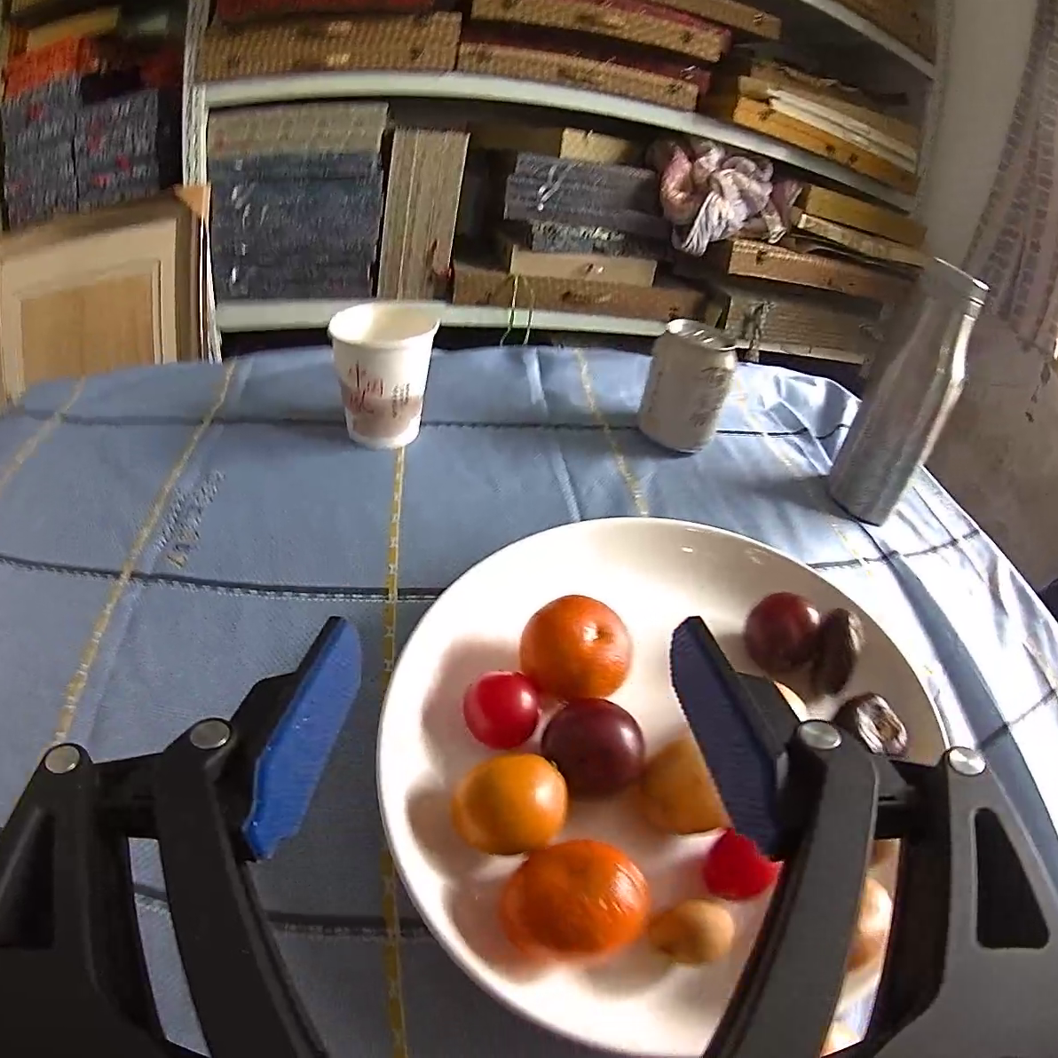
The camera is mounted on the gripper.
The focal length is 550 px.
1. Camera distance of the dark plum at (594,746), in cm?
17.2 cm.
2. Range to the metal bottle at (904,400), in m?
0.318 m.
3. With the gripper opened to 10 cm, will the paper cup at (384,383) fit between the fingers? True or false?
True.
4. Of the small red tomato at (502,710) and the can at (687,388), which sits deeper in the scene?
The can.
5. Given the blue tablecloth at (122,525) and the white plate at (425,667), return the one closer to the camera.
The white plate.
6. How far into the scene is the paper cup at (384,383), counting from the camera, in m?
0.335 m.
